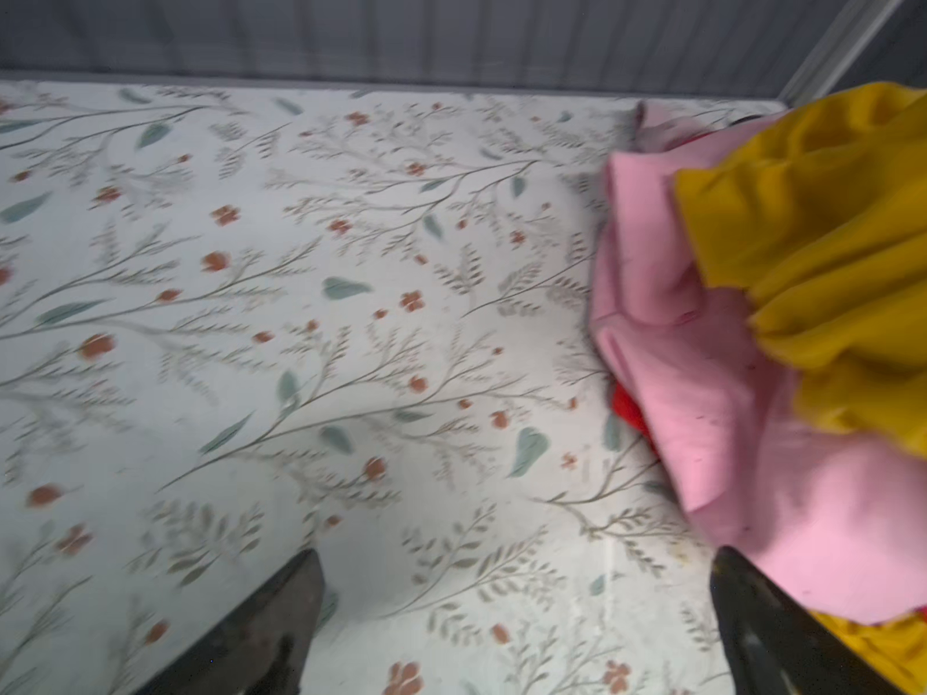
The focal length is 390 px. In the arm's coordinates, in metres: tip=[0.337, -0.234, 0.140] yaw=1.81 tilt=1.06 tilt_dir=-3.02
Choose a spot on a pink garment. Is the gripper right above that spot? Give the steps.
Pink garment: at (872, 531)
Going straight down, the gripper lands at: (459, 599)
Gap right in the picture ≈ 0.171 m
Gap up in the picture ≈ 0.020 m
Picture right, in the arm's axes = (cos(yaw), sin(yaw)) = (cos(1.81), sin(1.81)) = (-0.237, 0.972)
Picture up, in the arm's axes = (-sin(yaw), cos(yaw)) = (-0.972, -0.237)
Move = gap right · picture right + gap up · picture up = 0.171 · (-0.237, 0.972) + 0.020 · (-0.972, -0.237) = (-0.060, 0.161) m
Target = tip + move = (0.337, -0.234) + (-0.060, 0.161) = (0.277, -0.073) m
Distance to move = √((-0.060)² + 0.161²) = 0.172 m
Lined up (within 0.02 m)? 0.172 ≥ 0.02, so no
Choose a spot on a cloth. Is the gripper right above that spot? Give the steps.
Cloth: at (883, 220)
Going straight down, the gripper lands at: (459, 599)
Gap right in the picture ≈ 0.141 m
Gap up in the picture ≈ 0.112 m
Picture right, in the arm's axes = (cos(yaw), sin(yaw)) = (cos(1.81), sin(1.81)) = (-0.237, 0.972)
Picture up, in the arm's axes = (-sin(yaw), cos(yaw)) = (-0.972, -0.237)
Move = gap right · picture right + gap up · picture up = 0.141 · (-0.237, 0.972) + 0.112 · (-0.972, -0.237) = (-0.142, 0.111) m
Target = tip + move = (0.337, -0.234) + (-0.142, 0.111) = (0.195, -0.123) m
Distance to move = √((-0.142)² + 0.111²) = 0.180 m
Lined up (within 0.02 m)? 0.180 ≥ 0.02, so no
